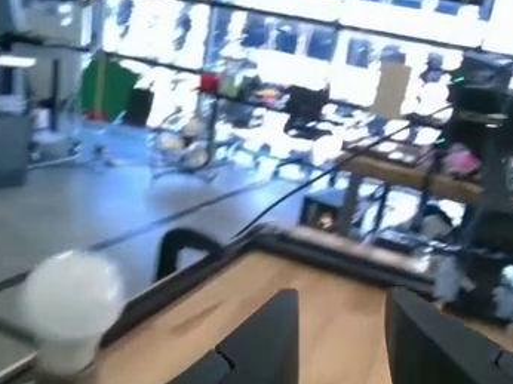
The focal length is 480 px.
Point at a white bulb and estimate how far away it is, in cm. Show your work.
Position in the image: (71, 294)
Endpoints: (38, 357), (97, 255)
Apparent span = √((97 - 38)² + (357 - 255)²) = 118 px
Real span ≈ 7.4 cm
Depth = focal length × real span / apparent span = 480 × 7.4 / 118 = 30.1 cm
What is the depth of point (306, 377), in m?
0.488
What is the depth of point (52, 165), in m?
4.096
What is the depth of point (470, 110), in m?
0.516
